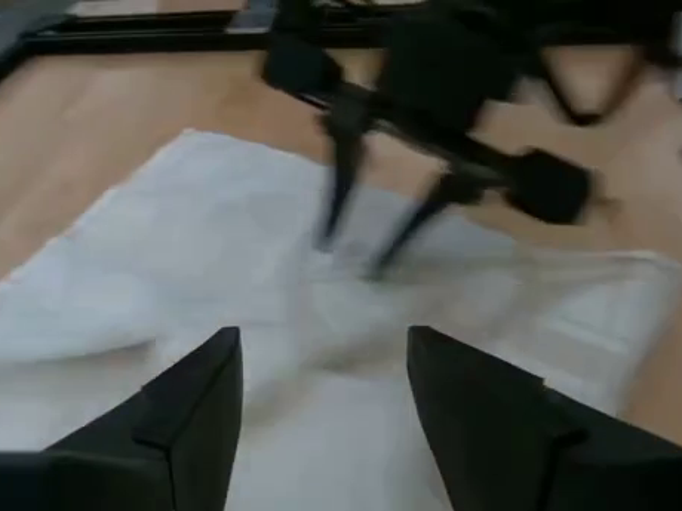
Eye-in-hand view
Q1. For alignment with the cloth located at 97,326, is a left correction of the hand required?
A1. Yes

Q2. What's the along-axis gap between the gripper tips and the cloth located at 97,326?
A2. About 7.7in.

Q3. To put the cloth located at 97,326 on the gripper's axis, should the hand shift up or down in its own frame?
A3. Down.

